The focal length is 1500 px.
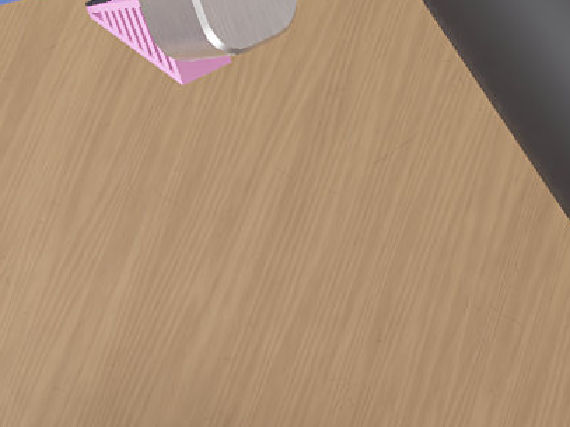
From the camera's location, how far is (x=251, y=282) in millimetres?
1663

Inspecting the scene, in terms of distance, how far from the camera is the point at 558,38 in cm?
33.0

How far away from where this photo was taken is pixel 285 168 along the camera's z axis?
170.3 cm

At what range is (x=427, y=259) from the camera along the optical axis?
167.6 centimetres

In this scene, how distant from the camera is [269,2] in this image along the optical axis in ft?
1.817
